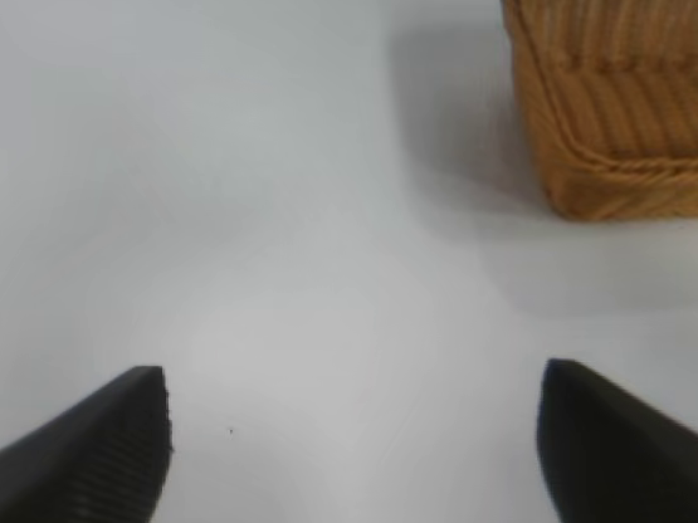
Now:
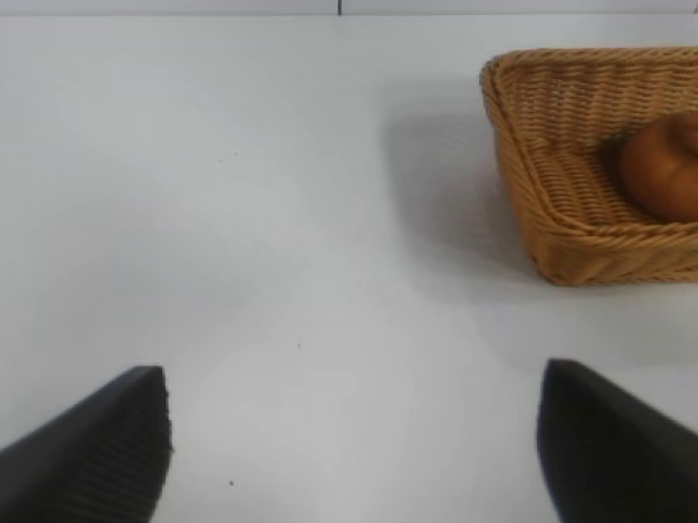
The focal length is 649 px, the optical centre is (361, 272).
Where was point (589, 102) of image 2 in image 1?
[616, 14]
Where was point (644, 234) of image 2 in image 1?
[671, 170]
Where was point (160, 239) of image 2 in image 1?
[148, 168]
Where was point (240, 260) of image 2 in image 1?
[234, 192]
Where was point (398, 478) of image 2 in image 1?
[398, 424]
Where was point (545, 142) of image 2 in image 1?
[566, 58]
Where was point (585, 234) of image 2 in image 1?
[607, 170]
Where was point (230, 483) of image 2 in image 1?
[230, 431]
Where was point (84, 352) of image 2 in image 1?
[72, 291]
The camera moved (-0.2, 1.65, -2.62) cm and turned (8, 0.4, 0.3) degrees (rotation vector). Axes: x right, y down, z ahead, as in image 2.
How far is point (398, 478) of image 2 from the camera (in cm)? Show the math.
In image 1: (398, 424)
Lens distortion: small
Without the rotation = (398, 424) rotated by (-8, -0.4, -0.3) degrees = (396, 523)
Shift in y = 523 − 478 = 45 px
Pixels from centre = 523 − 272 = 251 px
Depth = (focal length × move down − pixels from centre × move ahead) ÷ shift = (649 × 1.65 − 251 × (-2.62)) ÷ 45 = (1070.85 − (-657.62)) ÷ 45 = 1728.47 ÷ 45 = 38.4 cm
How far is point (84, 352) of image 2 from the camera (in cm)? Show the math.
In image 1: (72, 291)
Lens distortion: small
Without the rotation = (72, 291) rotated by (-8, -0.4, -0.3) degrees = (63, 384)
Shift in y = 384 − 352 = 32 px
Pixels from centre = 384 − 272 = 112 px
Depth = (focal length × move down − pixels from centre × move ahead) ÷ shift = (649 × 1.65 − 112 × (-2.62)) ÷ 32 = (1070.85 − (-293.44)) ÷ 32 = 1364.29 ÷ 32 = 42.6 cm
